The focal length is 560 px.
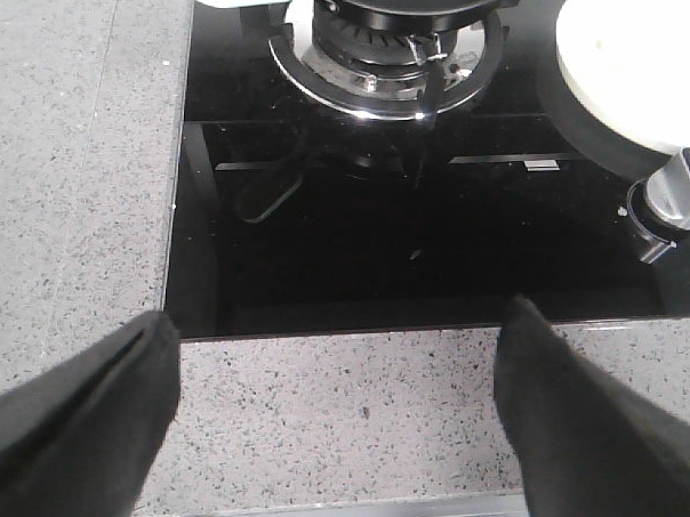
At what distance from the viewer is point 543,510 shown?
0.308 feet

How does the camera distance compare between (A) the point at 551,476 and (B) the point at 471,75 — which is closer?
(A) the point at 551,476

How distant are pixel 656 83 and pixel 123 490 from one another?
0.445m

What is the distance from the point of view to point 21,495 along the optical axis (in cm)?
6.5

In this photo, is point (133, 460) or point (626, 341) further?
point (626, 341)

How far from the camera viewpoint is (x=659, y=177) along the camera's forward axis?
0.349 metres

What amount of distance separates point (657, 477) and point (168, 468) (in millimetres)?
256

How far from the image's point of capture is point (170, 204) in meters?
0.351

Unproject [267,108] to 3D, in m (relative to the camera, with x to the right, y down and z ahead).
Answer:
(-0.054, -0.105, 0.388)

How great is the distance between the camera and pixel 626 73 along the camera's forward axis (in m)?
0.413

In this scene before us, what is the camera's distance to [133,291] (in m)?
0.323

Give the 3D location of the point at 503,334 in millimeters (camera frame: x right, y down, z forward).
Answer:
(32, 15, 113)

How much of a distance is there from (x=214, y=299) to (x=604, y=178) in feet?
0.867

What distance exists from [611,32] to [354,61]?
214mm

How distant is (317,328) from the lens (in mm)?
315

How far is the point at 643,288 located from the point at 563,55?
0.582 ft

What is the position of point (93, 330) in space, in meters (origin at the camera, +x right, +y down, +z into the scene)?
(-0.137, 0.039, 0.311)

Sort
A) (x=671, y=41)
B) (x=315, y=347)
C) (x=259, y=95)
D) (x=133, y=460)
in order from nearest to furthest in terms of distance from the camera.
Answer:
(x=133, y=460), (x=315, y=347), (x=259, y=95), (x=671, y=41)

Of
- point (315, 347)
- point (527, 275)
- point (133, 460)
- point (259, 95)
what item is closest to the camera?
point (133, 460)

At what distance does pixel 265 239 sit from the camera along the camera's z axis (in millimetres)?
339

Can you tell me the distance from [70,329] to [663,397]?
1.062 feet

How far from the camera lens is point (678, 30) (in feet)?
1.440

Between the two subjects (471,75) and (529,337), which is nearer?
(529,337)
